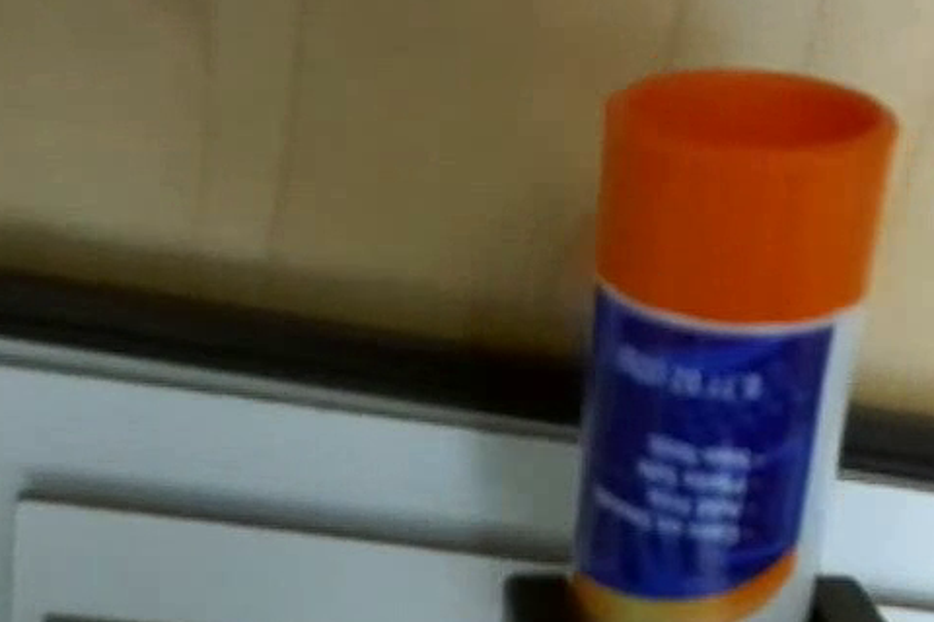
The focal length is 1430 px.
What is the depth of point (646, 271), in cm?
13.7
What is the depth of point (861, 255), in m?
0.136
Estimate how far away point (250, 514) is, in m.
0.189
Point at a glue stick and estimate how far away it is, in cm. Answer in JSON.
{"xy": [711, 432], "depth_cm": 14.1}
